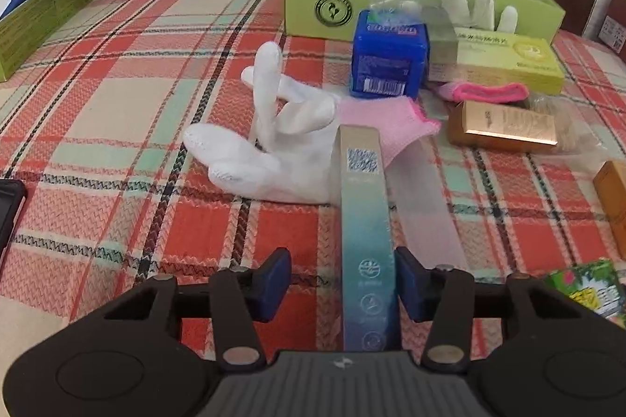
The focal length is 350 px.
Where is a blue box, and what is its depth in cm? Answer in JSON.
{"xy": [390, 55], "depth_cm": 23.4}
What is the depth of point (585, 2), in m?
0.450
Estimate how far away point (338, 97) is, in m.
0.259
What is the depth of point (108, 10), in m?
0.359
